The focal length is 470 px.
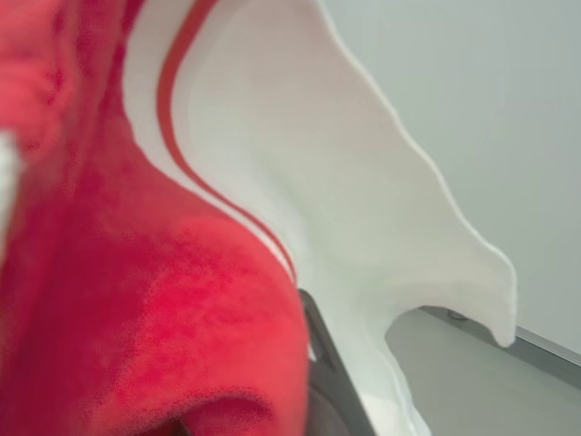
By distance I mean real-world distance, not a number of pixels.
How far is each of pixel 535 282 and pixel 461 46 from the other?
0.351 metres

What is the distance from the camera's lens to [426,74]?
2.319 ft

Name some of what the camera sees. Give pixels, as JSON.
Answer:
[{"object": "fabric", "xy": [144, 302]}]

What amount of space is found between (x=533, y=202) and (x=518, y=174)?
44 mm

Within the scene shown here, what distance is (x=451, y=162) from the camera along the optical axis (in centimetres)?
72.2

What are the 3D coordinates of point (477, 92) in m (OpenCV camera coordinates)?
(0.253, -0.168, 0.664)

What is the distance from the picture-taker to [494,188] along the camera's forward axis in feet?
2.271

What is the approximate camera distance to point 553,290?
2.224 feet

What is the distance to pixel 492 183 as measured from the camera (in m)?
0.691

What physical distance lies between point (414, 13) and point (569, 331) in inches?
19.87

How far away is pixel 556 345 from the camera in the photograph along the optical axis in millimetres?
699

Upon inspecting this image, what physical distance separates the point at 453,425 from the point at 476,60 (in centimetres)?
52.7

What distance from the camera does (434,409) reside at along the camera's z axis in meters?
0.722

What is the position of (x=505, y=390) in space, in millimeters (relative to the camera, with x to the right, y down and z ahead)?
(352, 284, 759)

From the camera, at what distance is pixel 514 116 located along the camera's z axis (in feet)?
2.105
